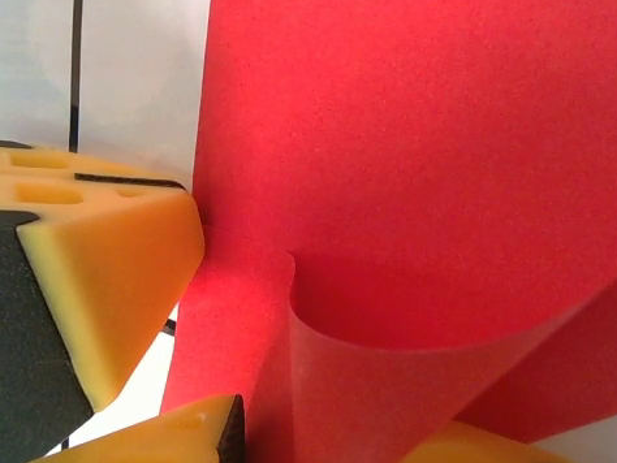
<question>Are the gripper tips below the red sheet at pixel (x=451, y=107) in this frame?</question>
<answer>Yes.</answer>
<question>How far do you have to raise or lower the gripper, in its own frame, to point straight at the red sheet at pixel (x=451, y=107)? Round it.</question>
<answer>Move the gripper 5 cm up.</answer>
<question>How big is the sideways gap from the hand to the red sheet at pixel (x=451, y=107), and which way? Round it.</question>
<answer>It's 2 cm right.</answer>
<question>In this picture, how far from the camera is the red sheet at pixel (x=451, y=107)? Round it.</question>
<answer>The depth is 8 cm.</answer>
